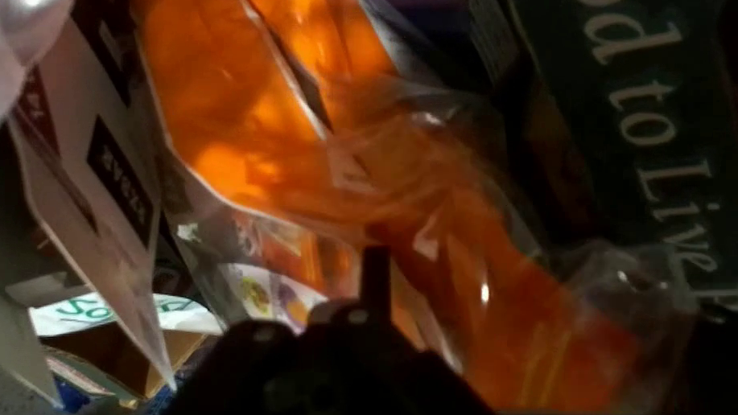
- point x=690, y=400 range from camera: 89 mm
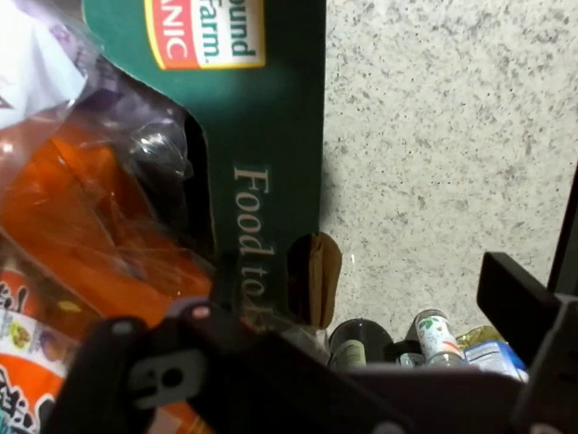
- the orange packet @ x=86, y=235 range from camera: 239 mm
